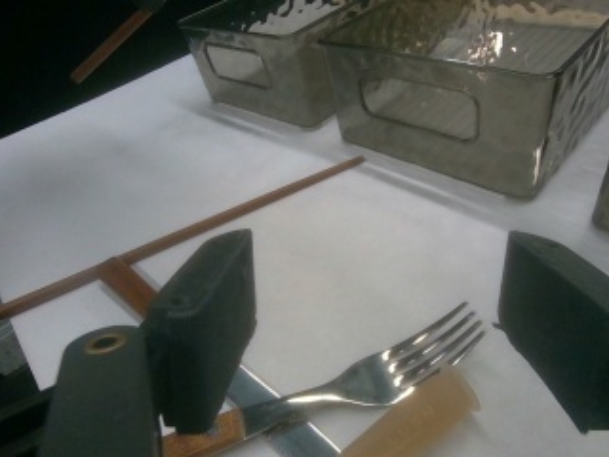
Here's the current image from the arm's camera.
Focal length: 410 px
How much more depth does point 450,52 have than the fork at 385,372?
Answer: Roughly 8.0 inches.
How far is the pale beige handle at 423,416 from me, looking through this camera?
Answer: Roughly 5.7 inches.
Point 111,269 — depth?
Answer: Roughly 10.2 inches.
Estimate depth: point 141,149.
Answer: Roughly 15.1 inches.
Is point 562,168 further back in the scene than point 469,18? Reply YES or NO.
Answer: NO.
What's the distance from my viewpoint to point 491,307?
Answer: Roughly 7.3 inches.
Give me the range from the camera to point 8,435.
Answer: Roughly 2.4 inches.
